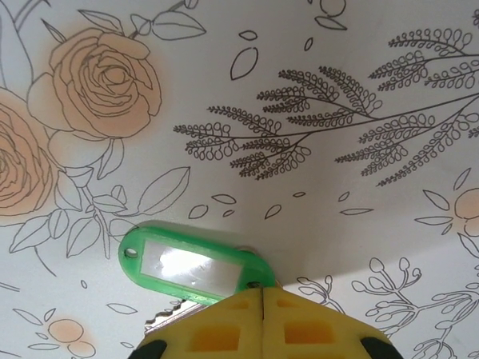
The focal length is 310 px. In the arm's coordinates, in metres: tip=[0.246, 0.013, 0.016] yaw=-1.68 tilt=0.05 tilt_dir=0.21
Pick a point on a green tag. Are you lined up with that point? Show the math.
Green tag: at (174, 264)
Where the gripper would land: (262, 284)
Gap right in the image ≈ -0.026 m
Gap up in the image ≈ 0.010 m
Image right, in the arm's axes = (cos(yaw), sin(yaw)) = (cos(-1.68), sin(-1.68)) = (-0.109, -0.994)
Image up, in the arm's axes = (-sin(yaw), cos(yaw)) = (0.994, -0.109)
Move = gap right × image right + gap up × image up = -0.026 × (-0.109, -0.994) + 0.010 × (0.994, -0.109) = (0.013, 0.025) m
Goal = tip + move = (0.246, 0.013) + (0.013, 0.025) = (0.259, 0.038) m
Length of the move = √(0.013² + 0.025²) = 0.028 m
Lined up (within 0.02 m)? 0.028 ≥ 0.02, so no
